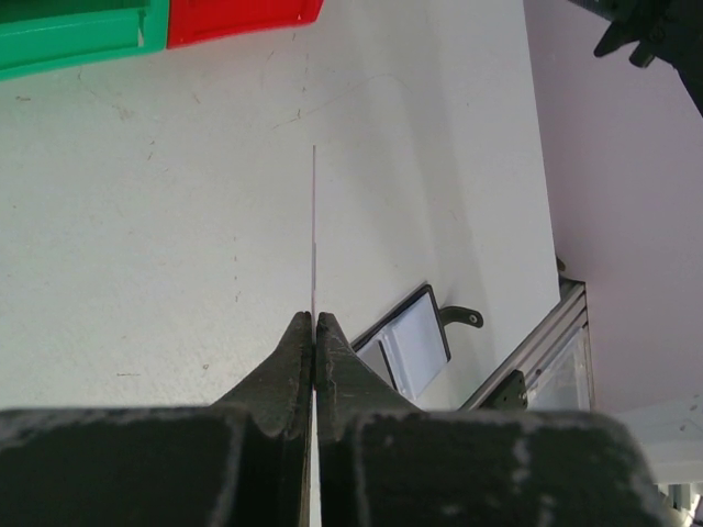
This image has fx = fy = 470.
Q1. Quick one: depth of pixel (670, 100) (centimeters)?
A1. about 58.0 cm

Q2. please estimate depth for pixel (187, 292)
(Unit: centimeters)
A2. about 33.7 cm

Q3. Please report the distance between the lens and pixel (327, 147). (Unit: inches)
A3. about 16.0 in

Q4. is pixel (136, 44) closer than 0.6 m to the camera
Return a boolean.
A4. true

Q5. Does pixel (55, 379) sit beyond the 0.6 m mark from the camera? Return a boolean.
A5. false

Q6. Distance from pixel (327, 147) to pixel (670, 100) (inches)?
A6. about 17.4 in

